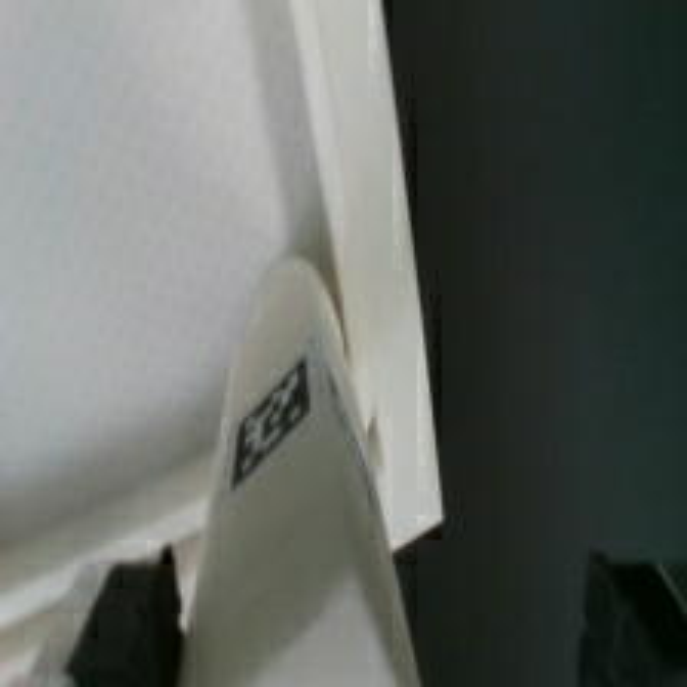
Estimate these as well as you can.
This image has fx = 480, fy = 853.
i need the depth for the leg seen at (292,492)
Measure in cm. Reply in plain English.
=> Relative to the camera, the leg seen at (292,492) sits at a depth of 8.7 cm.
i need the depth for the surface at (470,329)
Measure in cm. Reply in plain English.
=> Relative to the camera, the surface at (470,329) sits at a depth of 21.3 cm.
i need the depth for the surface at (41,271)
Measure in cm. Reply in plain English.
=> Relative to the camera, the surface at (41,271) sits at a depth of 18.0 cm.
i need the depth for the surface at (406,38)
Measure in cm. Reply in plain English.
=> Relative to the camera, the surface at (406,38) sits at a depth of 18.8 cm.
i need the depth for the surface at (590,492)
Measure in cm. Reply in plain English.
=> Relative to the camera, the surface at (590,492) sits at a depth of 23.7 cm.
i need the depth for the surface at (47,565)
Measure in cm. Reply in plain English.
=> Relative to the camera, the surface at (47,565) sits at a depth of 18.8 cm.
